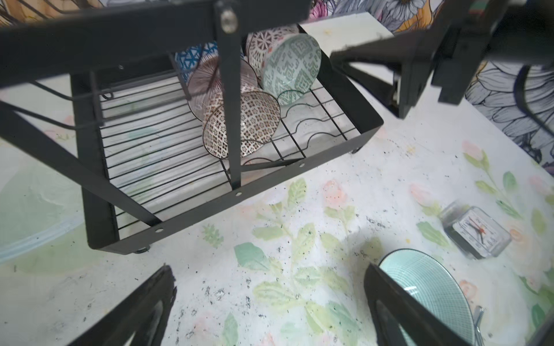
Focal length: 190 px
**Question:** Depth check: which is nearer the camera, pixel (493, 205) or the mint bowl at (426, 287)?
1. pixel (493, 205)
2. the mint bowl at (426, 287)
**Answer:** 2

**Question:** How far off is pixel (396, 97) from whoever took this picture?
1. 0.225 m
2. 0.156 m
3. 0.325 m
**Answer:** 2

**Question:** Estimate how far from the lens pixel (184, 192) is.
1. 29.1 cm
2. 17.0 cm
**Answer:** 1

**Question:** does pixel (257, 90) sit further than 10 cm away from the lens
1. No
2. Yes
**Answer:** 2

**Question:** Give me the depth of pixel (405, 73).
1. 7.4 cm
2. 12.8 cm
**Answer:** 2

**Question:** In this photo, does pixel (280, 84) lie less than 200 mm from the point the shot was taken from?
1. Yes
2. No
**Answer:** 2

